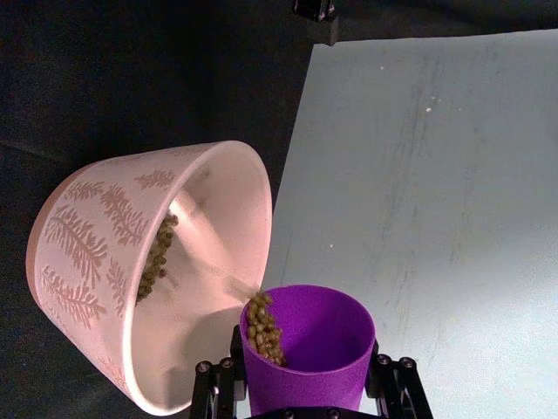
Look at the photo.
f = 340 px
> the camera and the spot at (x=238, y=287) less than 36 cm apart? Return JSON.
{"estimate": true}
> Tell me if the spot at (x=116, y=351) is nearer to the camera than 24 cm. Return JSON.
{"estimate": true}
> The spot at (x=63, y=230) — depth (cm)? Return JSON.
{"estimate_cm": 14.6}
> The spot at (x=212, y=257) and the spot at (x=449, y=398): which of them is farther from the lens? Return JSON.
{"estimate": "spot at (x=449, y=398)"}
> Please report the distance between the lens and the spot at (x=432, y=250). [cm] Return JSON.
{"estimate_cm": 67.6}
